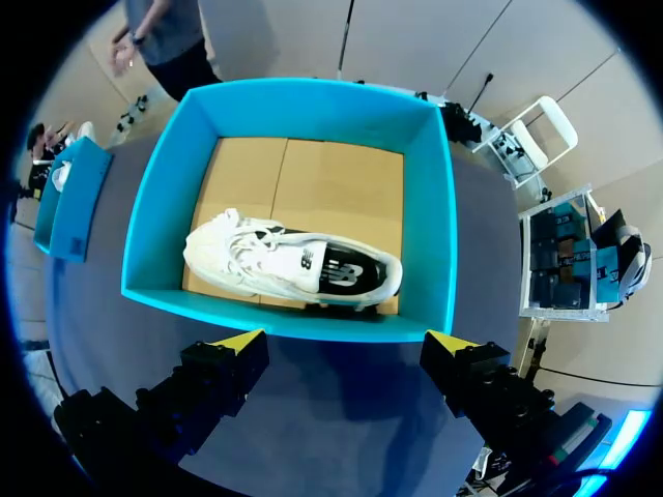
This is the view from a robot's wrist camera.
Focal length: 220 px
Question: Width of the shoe at pixel column 291, row 264 please. Use inches. Round it. Digits only.
Answer: 3

